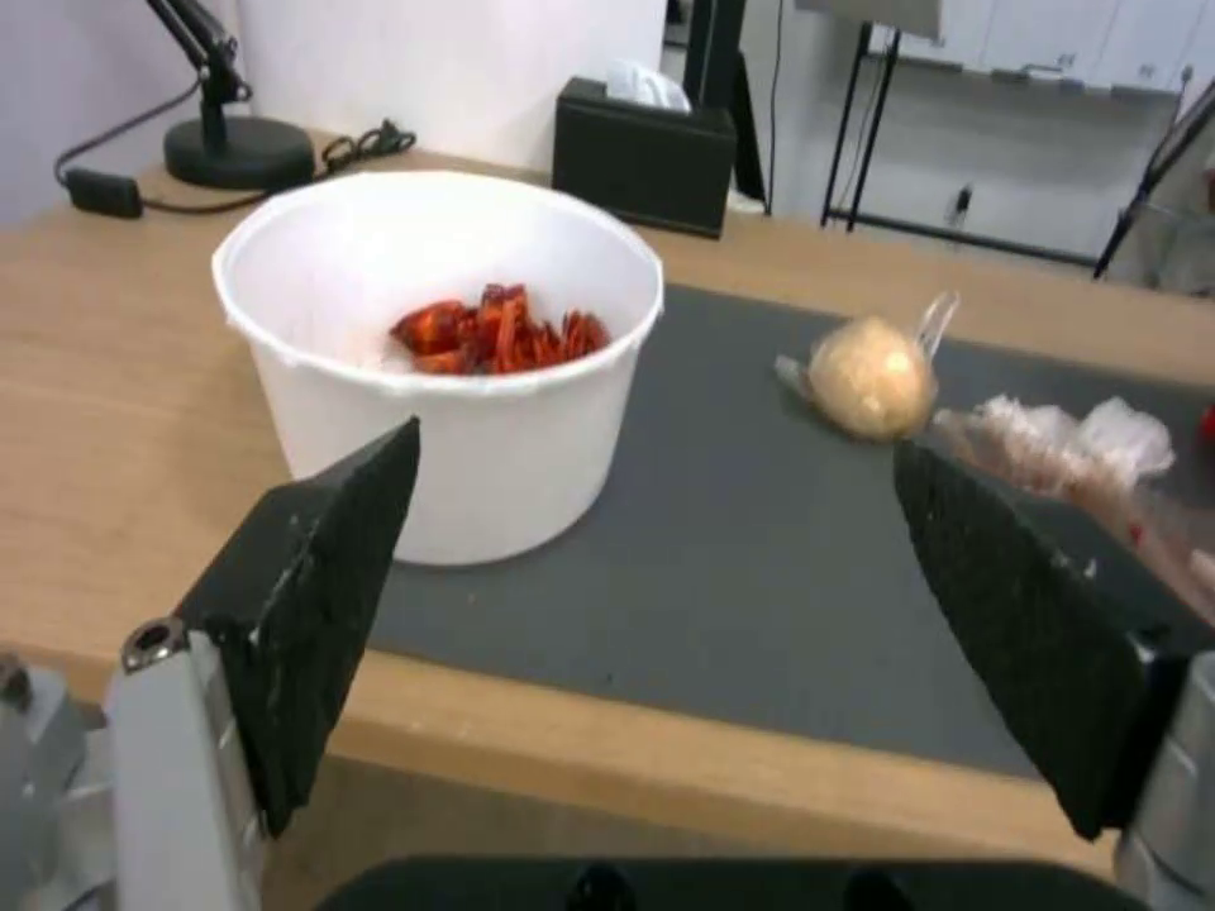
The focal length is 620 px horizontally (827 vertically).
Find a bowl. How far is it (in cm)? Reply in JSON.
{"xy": [348, 254], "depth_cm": 39.4}
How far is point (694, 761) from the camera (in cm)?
25.8
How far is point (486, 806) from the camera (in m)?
1.07
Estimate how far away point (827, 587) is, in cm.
33.3
